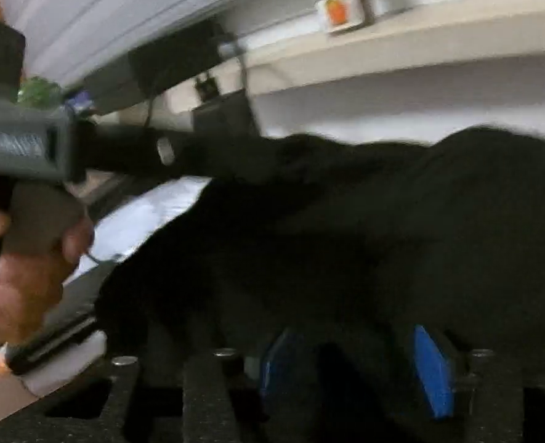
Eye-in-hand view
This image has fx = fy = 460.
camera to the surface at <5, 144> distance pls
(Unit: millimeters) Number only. 155
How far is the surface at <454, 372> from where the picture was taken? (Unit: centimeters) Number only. 8.3
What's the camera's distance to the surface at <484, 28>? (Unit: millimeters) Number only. 258
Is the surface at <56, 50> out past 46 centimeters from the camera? yes
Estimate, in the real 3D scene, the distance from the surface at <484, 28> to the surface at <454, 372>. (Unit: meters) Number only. 0.255
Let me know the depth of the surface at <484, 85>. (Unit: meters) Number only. 0.312
